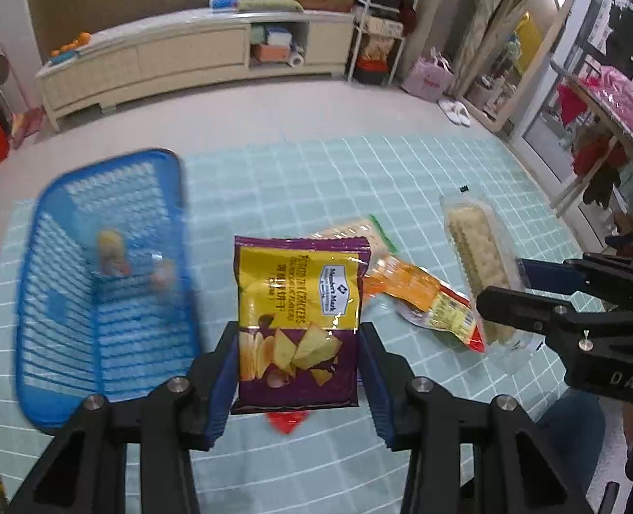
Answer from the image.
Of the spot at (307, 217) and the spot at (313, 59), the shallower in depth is the spot at (307, 217).
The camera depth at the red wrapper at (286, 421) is 0.262 m.
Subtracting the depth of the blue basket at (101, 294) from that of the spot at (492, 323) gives -0.159 m.
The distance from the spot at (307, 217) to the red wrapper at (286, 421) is 0.262 m.
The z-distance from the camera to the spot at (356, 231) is 0.390 m.
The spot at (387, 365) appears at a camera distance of 0.079 m.
